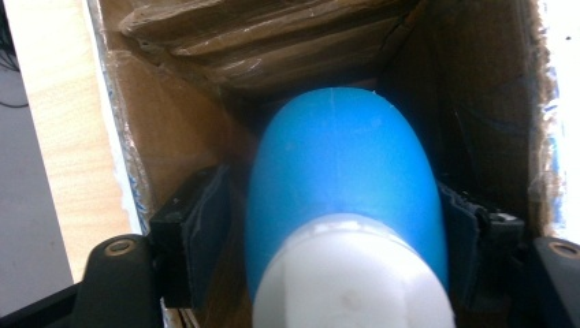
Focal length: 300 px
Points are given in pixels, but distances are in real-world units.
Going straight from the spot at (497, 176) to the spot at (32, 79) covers 37.8cm.
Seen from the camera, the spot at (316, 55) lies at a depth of 13.7cm.
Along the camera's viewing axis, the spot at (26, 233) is 103.3cm out.
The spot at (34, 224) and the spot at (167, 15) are 129.9cm apart.
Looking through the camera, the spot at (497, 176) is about 7.1cm away.
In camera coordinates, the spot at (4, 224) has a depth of 104.2cm.
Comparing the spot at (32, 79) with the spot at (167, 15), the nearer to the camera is the spot at (167, 15).
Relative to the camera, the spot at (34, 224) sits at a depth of 102.7cm.
